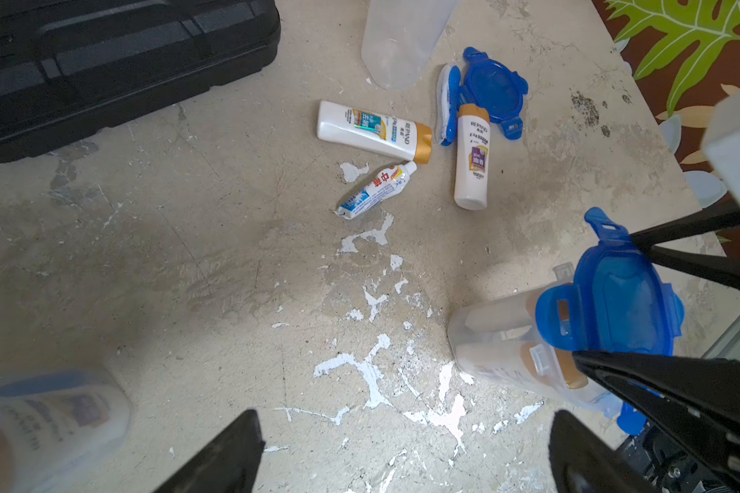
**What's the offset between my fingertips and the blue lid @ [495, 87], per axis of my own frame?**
The move is 11.8 centimetres right, 9.2 centimetres up and 39.3 centimetres forward.

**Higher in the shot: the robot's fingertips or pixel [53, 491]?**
The robot's fingertips are higher in the shot.

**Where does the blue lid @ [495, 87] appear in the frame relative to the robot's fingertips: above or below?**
In the frame, the blue lid @ [495, 87] is above the robot's fingertips.

